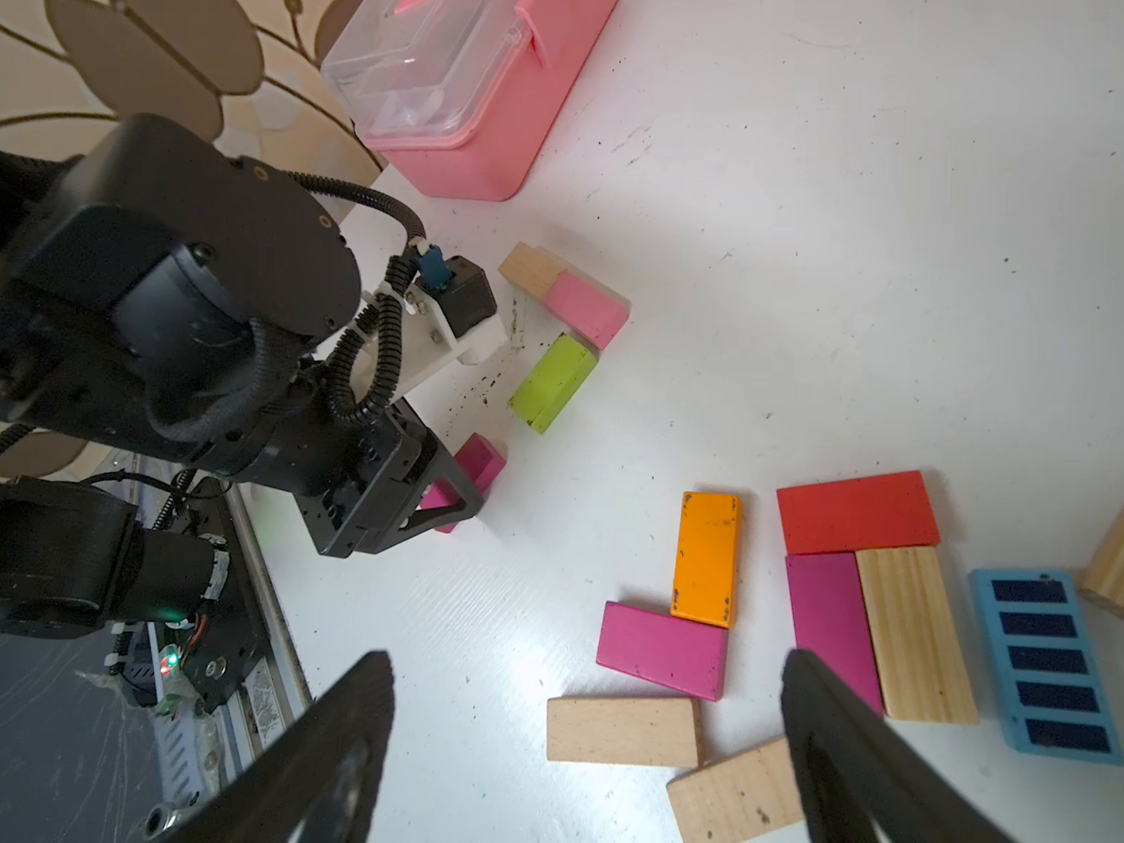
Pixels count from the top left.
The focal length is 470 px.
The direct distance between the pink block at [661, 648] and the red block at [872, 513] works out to 11.2 cm.
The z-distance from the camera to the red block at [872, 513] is 20.8 cm.
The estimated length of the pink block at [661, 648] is 6.0 cm.
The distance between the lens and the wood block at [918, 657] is 18.6 cm.
